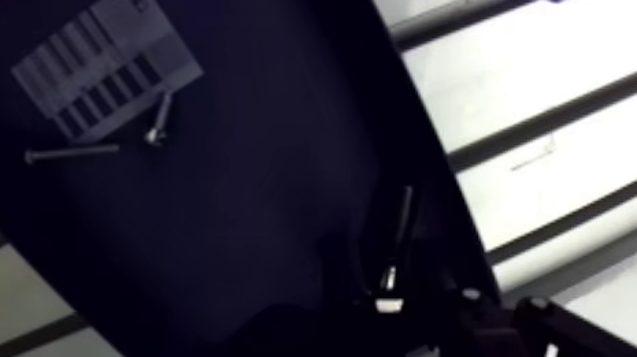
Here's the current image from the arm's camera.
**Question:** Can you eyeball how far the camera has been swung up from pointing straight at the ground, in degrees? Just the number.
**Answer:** 29

